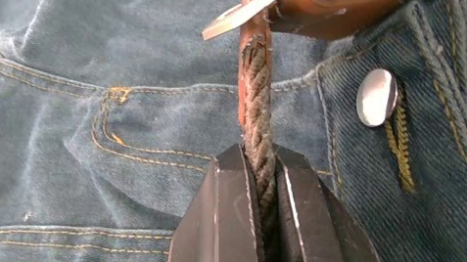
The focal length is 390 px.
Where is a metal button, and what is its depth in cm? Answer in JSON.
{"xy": [377, 95], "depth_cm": 10.7}
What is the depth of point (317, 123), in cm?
12.7
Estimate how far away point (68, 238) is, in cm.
17.1
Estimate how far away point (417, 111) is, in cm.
9.9
